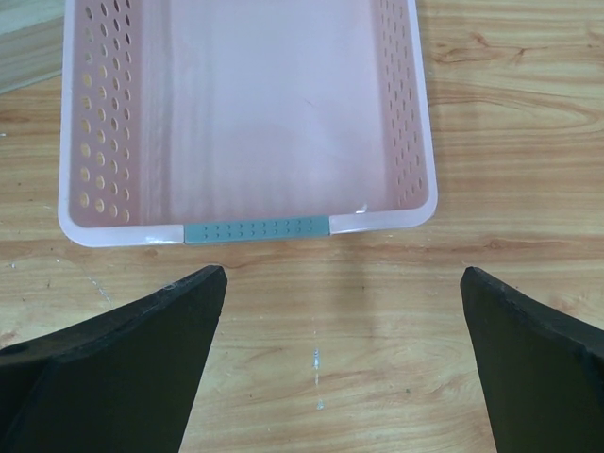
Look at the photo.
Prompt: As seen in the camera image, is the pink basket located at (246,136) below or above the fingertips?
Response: above

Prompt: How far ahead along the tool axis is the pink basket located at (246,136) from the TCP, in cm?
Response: roughly 17.5 centimeters

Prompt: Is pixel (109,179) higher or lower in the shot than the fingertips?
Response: higher

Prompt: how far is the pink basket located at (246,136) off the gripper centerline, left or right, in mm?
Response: left 82 millimeters

